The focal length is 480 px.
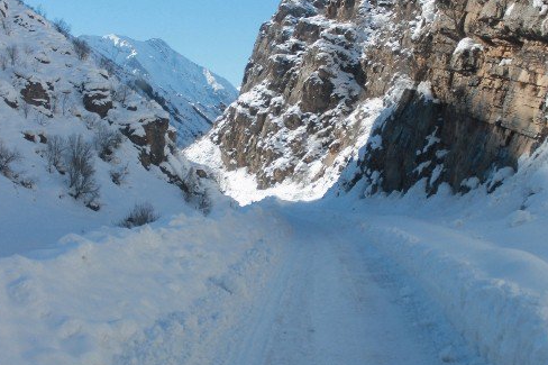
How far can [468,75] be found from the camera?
89.1ft

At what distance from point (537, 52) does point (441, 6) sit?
427 inches

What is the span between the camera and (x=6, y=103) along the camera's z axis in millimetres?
29853

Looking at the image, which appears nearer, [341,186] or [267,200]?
[267,200]

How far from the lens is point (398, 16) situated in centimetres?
7460

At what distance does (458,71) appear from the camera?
1091 inches

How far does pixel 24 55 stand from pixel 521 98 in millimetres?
35591

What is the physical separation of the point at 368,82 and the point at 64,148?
5440cm

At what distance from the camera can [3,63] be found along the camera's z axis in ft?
112

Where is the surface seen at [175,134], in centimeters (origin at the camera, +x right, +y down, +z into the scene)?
(-952, -468, 4675)

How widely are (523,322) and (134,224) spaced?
2123cm

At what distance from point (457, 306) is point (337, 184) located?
43.2 m

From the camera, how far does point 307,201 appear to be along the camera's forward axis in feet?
181

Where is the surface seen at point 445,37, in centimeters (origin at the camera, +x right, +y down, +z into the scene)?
(1073, -908, 3037)

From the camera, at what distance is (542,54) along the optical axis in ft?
69.0

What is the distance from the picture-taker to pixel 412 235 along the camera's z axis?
1509 centimetres

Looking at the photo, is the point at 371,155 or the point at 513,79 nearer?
the point at 513,79

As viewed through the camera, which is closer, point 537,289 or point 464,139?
point 537,289

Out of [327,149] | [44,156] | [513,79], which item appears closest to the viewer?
[513,79]

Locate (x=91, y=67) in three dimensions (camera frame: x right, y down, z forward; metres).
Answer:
(-15.69, -9.85, 41.40)

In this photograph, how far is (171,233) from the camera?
1139 cm

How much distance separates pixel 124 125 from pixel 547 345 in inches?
1447

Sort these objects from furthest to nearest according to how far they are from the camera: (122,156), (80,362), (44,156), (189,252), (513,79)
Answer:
(122,156) → (44,156) → (513,79) → (189,252) → (80,362)
